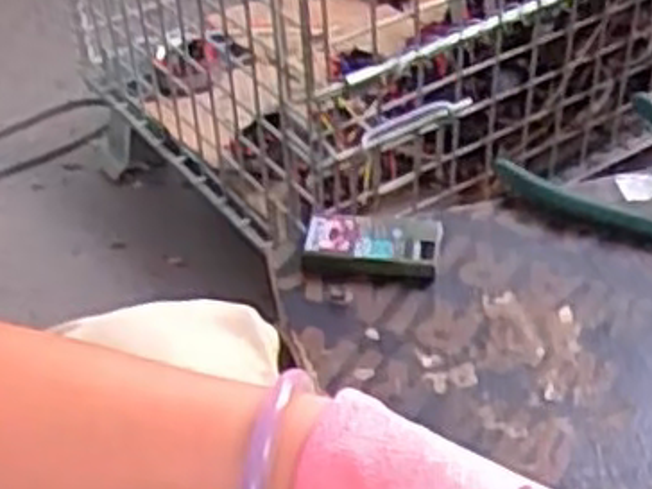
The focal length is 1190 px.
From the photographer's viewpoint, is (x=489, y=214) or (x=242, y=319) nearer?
(x=242, y=319)

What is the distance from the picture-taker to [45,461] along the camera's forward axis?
0.430 metres

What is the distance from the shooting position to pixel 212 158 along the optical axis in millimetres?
1373

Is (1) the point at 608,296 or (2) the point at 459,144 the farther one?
(2) the point at 459,144

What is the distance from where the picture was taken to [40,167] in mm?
1627

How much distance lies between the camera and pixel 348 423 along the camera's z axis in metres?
0.414

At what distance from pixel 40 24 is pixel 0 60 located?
9.4cm

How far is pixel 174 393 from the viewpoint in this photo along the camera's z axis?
436mm

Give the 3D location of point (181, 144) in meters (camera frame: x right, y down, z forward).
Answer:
(-0.170, -0.119, 1.417)

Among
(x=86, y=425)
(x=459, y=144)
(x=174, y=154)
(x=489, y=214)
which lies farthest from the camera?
(x=174, y=154)

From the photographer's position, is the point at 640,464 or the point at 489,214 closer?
the point at 640,464

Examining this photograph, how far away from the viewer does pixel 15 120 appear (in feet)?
5.725

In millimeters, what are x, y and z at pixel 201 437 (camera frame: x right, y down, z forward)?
(-44, 69, 424)

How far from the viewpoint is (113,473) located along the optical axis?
43.0 cm

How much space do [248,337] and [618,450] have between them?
169 millimetres

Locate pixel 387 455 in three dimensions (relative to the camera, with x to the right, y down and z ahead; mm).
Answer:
(21, 72, 402)

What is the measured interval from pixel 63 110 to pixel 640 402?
1.349 m

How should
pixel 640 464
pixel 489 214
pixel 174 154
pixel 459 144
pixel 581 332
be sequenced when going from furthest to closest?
1. pixel 174 154
2. pixel 459 144
3. pixel 489 214
4. pixel 581 332
5. pixel 640 464

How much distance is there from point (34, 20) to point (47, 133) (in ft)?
1.172

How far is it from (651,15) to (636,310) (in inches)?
31.25

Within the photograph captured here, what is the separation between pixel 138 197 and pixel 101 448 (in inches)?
46.59

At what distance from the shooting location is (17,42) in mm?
1942

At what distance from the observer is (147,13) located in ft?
4.742
